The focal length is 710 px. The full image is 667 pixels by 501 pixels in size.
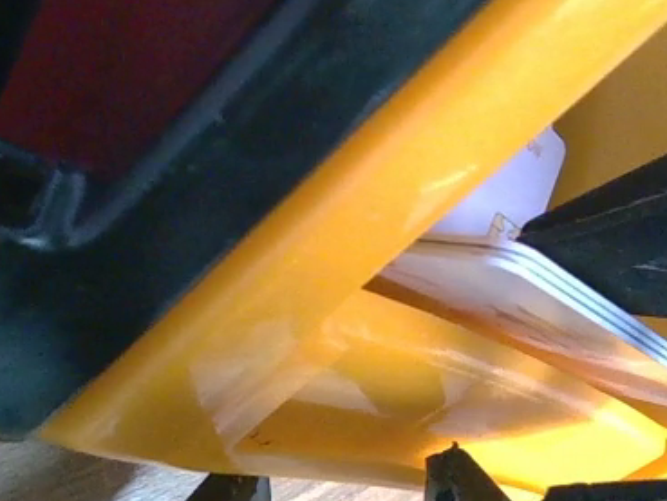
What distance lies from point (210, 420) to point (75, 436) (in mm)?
12

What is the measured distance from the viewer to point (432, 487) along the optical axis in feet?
0.296

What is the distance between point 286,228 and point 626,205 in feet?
0.175

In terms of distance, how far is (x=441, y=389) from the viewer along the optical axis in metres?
0.083

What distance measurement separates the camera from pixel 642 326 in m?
0.076

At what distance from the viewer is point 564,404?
0.316 ft

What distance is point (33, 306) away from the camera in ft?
0.163

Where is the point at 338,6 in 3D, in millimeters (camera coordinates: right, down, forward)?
(0, -14, 40)

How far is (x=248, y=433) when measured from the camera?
0.070 meters

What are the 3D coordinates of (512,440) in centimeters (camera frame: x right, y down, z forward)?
(2.6, 2.7, 10.2)

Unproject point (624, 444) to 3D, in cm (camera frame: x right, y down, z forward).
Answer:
(4.7, 3.1, 11.5)

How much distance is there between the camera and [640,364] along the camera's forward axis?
0.083 metres

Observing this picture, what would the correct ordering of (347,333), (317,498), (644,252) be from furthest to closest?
(317,498), (644,252), (347,333)

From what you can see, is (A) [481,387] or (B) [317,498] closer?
(A) [481,387]

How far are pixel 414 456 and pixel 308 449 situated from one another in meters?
0.020

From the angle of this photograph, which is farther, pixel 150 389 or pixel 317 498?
pixel 317 498

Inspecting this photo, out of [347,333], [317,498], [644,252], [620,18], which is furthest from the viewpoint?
[317,498]

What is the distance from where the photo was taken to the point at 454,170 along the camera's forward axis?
0.161 ft

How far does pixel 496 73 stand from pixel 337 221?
0.015 metres

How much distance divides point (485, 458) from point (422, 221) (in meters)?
0.063

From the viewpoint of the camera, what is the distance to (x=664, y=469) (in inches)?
4.94

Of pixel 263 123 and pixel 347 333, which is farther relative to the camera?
pixel 347 333

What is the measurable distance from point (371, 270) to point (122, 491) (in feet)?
0.214
